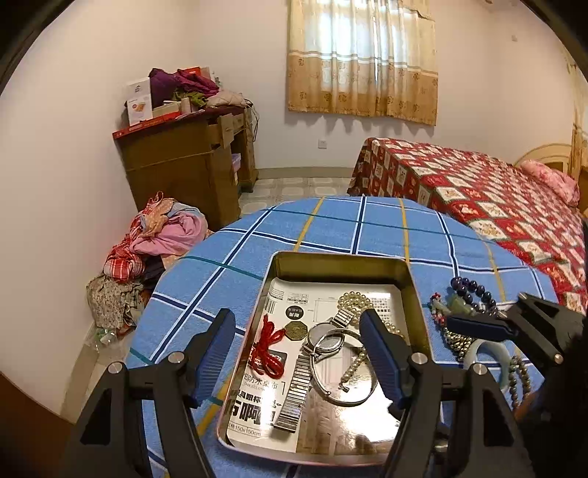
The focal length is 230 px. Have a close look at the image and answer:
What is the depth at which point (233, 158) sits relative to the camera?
4.938 feet

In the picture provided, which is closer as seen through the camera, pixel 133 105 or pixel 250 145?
pixel 133 105

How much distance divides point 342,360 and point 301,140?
2.160 meters

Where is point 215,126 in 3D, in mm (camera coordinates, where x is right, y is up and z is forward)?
(-387, 606, 905)

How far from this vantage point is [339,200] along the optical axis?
421 millimetres

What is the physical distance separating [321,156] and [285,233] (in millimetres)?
2010

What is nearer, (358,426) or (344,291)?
(358,426)

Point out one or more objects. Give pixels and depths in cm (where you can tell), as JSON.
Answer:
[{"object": "dark bead bracelet", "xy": [472, 288]}, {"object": "silver watch", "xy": [315, 352], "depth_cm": 19.0}, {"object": "shallow rectangular metal tin", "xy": [413, 291], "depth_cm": 19.7}]

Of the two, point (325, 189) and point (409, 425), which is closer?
point (409, 425)

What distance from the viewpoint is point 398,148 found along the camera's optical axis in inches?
37.40

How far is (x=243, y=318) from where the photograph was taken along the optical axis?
0.223 meters

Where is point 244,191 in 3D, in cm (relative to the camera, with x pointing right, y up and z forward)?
(-47.8, 56.9, 198.0)

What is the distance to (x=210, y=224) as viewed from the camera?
4.037ft

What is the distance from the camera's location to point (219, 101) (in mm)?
1146

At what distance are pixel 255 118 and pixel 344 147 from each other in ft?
2.965

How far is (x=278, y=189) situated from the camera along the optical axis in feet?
6.573

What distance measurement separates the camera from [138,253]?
877 mm

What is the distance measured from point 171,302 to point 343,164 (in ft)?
7.330
